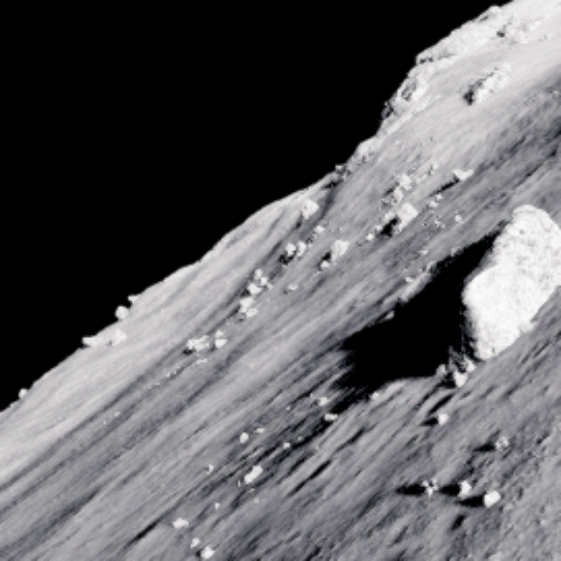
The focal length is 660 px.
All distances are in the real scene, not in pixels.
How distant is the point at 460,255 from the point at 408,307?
2.58 meters

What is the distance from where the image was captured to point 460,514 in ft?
31.9

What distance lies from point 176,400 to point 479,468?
35786 mm

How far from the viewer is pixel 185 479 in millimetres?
23430

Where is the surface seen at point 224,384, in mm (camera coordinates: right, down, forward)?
(-3128, 6196, 38552)

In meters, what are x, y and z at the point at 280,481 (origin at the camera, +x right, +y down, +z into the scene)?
(0.04, 5.21, 16.63)

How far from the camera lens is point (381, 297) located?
1308 inches

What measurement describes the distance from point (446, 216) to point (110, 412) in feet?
138

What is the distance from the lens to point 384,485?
12.4 meters

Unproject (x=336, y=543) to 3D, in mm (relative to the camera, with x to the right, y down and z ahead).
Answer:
(1025, 4771, 11497)

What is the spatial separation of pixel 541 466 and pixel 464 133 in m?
74.5

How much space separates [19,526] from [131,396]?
33665mm

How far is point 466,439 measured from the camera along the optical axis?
11928mm

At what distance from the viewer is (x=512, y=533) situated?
848cm

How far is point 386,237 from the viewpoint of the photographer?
54665mm

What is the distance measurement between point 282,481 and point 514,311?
23.5ft

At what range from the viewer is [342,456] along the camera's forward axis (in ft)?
50.5

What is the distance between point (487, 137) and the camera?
221 ft
